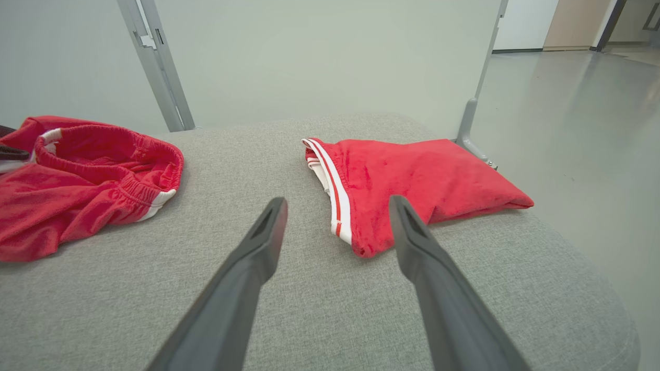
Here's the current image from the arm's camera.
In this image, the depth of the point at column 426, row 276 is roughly seven centimetres.
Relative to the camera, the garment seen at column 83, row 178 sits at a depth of twenty-four centimetres.
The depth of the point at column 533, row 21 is two hundred eighty-six centimetres.
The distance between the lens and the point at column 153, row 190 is twenty-five centimetres.
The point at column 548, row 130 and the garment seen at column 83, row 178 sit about one hundred seventy-nine centimetres from each other.
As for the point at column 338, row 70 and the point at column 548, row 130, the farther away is the point at column 548, row 130.
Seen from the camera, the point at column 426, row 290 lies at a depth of seven centimetres.
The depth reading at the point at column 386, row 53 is seventy-seven centimetres.
